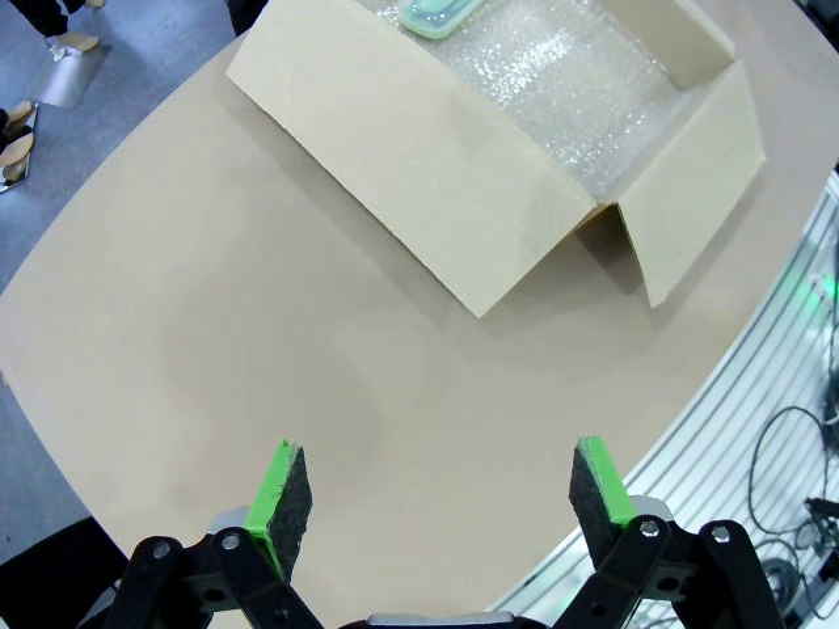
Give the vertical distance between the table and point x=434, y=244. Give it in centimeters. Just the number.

4.0

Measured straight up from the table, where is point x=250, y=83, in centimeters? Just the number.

3.5

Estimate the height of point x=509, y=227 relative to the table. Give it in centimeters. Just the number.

6.9

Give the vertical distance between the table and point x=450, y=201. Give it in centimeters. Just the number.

5.8

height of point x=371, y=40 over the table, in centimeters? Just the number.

8.8

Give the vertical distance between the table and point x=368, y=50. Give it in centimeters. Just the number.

8.3

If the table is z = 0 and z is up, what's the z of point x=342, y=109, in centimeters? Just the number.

5.6

